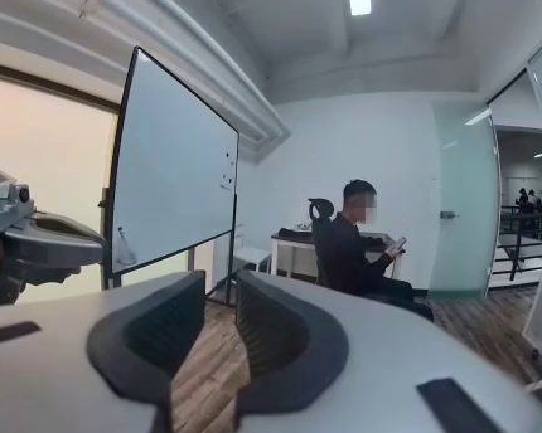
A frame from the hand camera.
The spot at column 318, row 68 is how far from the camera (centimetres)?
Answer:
238.7 centimetres from the camera.
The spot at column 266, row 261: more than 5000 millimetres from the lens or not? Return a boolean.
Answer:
false
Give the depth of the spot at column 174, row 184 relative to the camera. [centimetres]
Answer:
It's about 82.9 centimetres away.
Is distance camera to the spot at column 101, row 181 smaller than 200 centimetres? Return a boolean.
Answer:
true
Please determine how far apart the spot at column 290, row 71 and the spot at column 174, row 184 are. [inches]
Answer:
111.6 inches
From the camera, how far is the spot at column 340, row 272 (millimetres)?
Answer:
Approximately 1279 millimetres.
